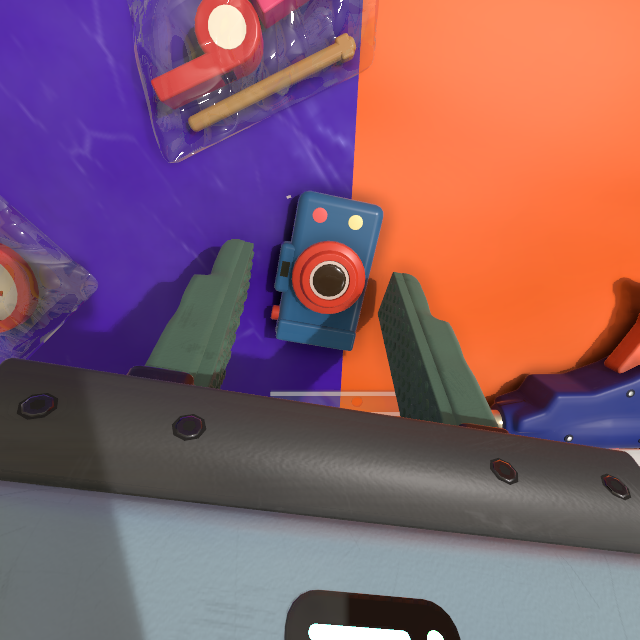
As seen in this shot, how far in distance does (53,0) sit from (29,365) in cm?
14.3

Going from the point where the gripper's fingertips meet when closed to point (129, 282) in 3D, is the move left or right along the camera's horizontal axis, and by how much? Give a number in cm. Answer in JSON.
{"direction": "left", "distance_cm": 7.9}

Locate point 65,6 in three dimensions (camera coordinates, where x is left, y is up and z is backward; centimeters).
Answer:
(8.6, 10.6, -13.5)

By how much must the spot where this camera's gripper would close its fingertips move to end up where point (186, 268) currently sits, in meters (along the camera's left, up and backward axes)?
(0.055, 0.006, -0.013)

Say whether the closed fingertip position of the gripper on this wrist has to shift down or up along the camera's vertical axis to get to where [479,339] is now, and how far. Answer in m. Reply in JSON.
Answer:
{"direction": "down", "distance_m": 0.024}

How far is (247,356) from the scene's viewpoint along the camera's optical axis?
0.18 m

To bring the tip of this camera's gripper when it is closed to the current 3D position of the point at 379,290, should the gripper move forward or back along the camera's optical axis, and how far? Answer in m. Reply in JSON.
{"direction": "forward", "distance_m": 0.022}

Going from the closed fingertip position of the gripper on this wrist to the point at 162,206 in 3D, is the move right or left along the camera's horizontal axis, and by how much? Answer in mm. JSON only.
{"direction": "left", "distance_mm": 62}

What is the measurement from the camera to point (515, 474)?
0.07 metres

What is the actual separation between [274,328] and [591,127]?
0.15m

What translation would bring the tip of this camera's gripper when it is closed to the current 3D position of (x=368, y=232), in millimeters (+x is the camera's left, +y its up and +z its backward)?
(-19, 19, -3)

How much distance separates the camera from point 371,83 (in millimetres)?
148

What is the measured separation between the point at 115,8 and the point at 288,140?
0.07m

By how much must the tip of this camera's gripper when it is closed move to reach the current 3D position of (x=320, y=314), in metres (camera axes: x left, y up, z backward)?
(0.000, -0.013, -0.012)

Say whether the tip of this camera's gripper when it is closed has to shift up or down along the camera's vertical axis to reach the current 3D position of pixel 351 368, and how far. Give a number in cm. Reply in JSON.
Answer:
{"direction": "down", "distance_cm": 3.8}

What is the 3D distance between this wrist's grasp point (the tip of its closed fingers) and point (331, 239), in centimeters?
1.7

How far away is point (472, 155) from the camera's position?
159 millimetres

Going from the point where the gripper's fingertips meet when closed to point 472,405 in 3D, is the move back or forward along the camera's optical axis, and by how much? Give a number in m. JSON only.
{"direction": "back", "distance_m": 0.056}

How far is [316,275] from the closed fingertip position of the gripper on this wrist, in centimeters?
0.2

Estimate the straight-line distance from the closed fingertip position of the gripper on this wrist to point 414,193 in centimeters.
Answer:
5.4
